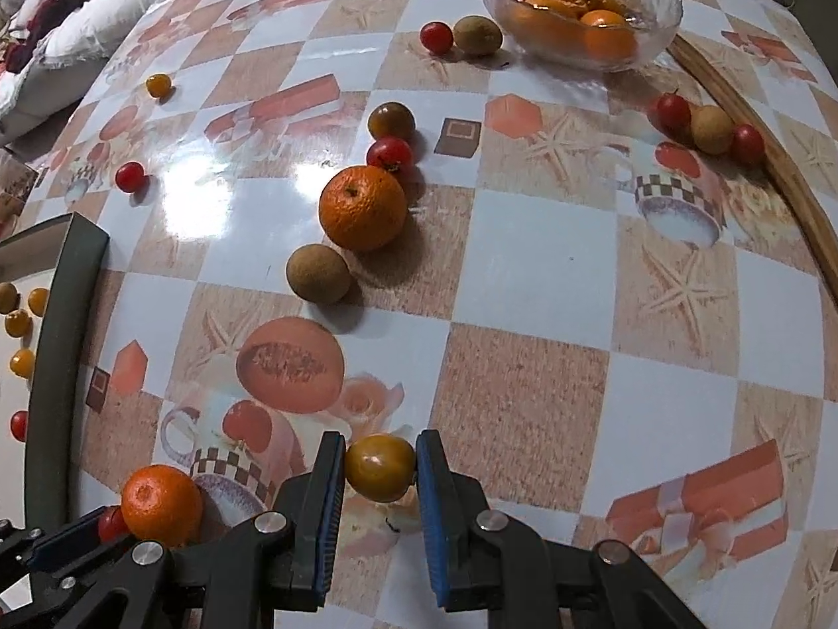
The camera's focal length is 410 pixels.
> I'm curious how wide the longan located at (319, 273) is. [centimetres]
2.8 centimetres
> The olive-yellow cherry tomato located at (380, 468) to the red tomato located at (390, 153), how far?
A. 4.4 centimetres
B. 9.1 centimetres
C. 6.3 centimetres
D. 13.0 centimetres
D
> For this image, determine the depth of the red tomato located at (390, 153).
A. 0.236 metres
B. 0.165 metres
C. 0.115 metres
B
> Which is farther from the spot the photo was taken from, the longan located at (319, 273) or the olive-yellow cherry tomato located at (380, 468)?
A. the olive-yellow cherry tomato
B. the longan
B
